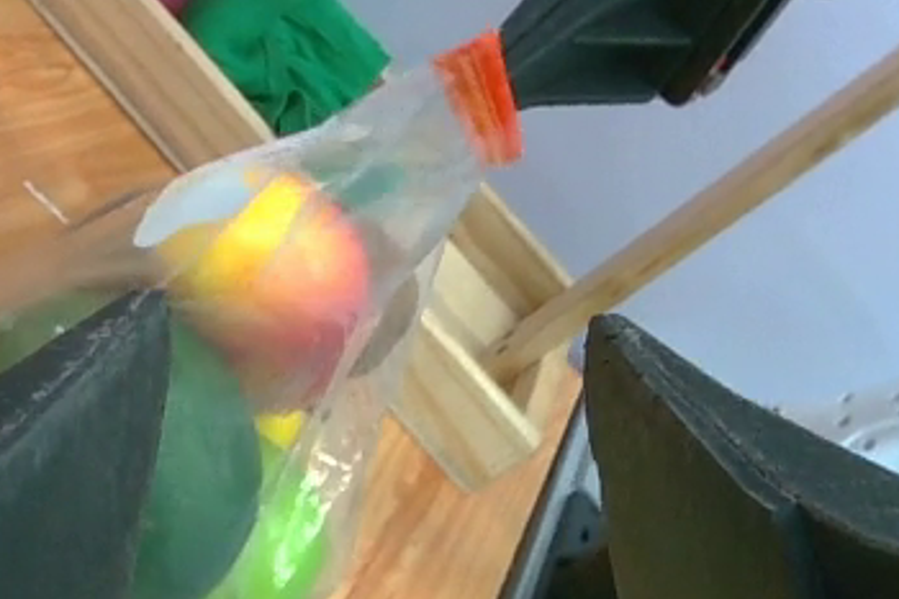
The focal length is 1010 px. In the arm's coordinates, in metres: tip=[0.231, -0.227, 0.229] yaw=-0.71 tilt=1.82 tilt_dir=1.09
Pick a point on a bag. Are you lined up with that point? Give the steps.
Bag: at (273, 350)
Spot straight below the gripper: below the image
Gap right in the image: about 0.027 m
Gap up in the image: about 0.080 m
Image right, in the arm's axes = (cos(yaw), sin(yaw)) = (cos(-0.71), sin(-0.71)) = (0.758, -0.652)
Image up, in the arm's axes = (-sin(yaw), cos(yaw)) = (0.652, 0.758)
Move = gap right * image right + gap up * image up = 0.027 * (0.758, -0.652) + 0.080 * (0.652, 0.758) = (0.073, 0.043) m
Goal = tip + move = (0.231, -0.227) + (0.073, 0.043) = (0.304, -0.184) m
Length of the move = sqrt(0.073^2 + 0.043^2) = 0.085 m
Lined up (within 0.02 m)? 0.085 >= 0.02, so no
